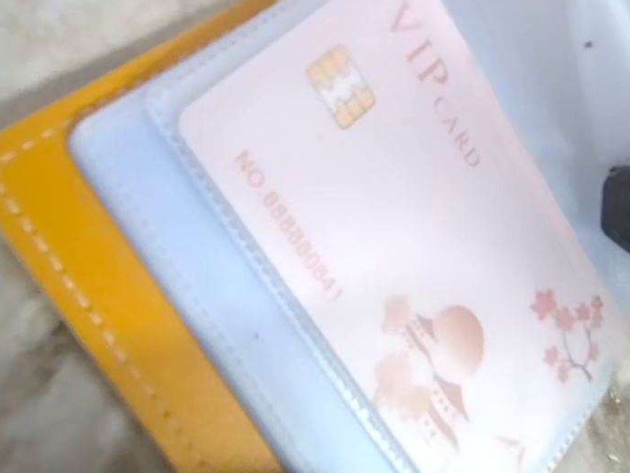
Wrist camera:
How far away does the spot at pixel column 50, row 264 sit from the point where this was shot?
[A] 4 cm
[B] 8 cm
B
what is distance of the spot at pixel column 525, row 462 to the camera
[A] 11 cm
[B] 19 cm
A
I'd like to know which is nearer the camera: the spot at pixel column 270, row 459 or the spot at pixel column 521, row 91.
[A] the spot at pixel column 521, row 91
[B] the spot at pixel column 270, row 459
B
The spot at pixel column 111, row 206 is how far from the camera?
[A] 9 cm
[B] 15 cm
A
